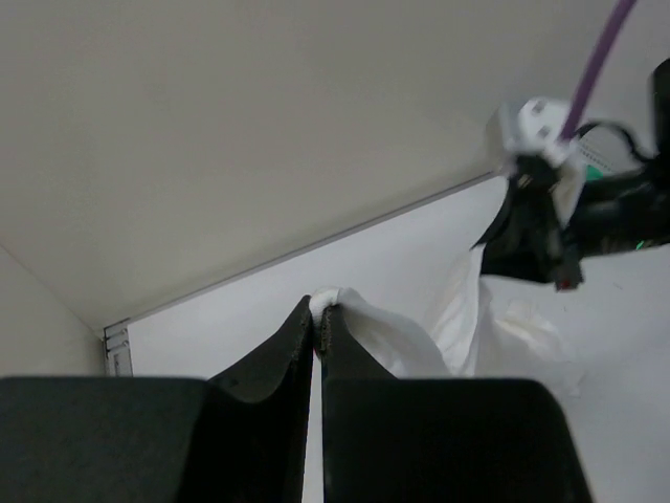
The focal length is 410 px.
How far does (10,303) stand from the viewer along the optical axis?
58.3 cm

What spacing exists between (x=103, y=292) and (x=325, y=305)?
0.759m

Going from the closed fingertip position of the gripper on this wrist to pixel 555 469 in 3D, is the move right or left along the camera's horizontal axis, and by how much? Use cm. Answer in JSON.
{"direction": "right", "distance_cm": 2.2}

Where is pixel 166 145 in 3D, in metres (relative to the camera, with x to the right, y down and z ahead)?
(-0.255, -0.167, 0.620)

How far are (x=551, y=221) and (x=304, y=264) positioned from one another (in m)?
0.627

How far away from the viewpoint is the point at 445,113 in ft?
2.685

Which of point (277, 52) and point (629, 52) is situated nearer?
point (277, 52)

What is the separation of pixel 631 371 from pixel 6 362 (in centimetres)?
90.6

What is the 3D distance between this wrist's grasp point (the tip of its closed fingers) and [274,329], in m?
0.636

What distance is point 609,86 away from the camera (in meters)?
0.901

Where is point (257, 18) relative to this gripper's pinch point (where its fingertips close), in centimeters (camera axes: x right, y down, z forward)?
(-10.0, -33.8, 40.4)

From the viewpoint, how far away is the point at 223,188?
0.715 m

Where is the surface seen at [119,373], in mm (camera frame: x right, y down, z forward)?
(-398, 218, 753)

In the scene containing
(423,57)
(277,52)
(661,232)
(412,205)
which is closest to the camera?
(661,232)

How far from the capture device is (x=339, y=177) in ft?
2.668

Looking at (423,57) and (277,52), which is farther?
(423,57)

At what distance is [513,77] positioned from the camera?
83.0 centimetres

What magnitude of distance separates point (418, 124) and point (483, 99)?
15.4 centimetres

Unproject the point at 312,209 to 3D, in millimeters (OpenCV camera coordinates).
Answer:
(-46, -94, 840)

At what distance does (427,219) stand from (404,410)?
907mm

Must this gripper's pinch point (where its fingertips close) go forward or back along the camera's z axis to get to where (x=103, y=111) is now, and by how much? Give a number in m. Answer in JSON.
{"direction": "forward", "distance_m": 0.401}

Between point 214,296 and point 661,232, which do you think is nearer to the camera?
point 661,232

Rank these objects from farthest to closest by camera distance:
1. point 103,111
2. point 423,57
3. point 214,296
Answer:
point 214,296 → point 423,57 → point 103,111

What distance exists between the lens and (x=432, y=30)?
0.680 meters

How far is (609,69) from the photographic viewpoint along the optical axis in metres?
0.886

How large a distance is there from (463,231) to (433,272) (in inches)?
5.30

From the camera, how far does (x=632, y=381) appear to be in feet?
2.088
